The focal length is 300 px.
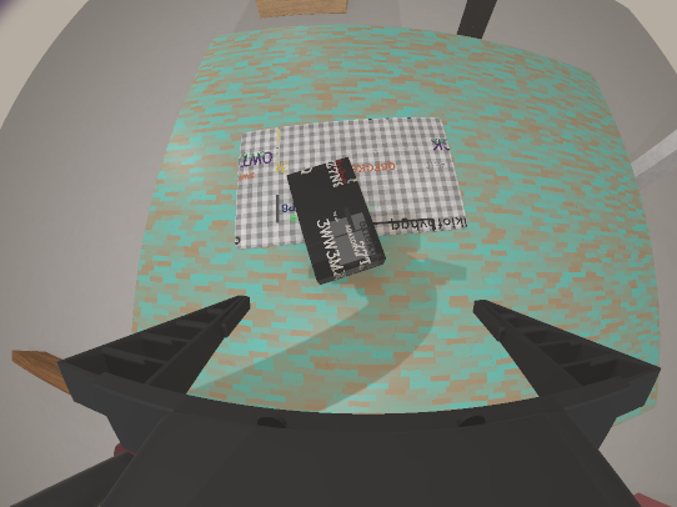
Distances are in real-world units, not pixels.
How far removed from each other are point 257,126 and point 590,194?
65.6 centimetres

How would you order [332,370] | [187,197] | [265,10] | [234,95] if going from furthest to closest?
[265,10] > [234,95] > [187,197] > [332,370]

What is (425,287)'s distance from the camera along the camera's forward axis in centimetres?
42.0

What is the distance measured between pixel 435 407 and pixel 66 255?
2081mm

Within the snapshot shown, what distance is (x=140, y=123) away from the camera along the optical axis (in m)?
1.533

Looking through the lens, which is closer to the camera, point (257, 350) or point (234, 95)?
point (257, 350)

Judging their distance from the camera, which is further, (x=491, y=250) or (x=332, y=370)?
(x=491, y=250)

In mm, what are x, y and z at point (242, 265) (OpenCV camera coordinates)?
(-144, 18, 441)

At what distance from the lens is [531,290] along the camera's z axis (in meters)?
0.409

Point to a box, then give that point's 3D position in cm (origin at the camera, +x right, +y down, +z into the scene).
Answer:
(335, 221), at (-0.4, -4.3, 40.4)

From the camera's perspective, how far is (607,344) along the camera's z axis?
1.227 feet

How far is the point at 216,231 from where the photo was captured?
1.495 ft

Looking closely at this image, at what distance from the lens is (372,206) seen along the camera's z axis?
1.481ft

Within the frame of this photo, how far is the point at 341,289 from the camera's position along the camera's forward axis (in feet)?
1.397

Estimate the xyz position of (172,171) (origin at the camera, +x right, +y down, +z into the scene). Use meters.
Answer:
(-0.308, -0.148, 0.489)

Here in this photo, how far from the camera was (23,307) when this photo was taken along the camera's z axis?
128.5cm

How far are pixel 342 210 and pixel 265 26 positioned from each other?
2.078 meters

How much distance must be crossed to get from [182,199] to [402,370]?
0.449m
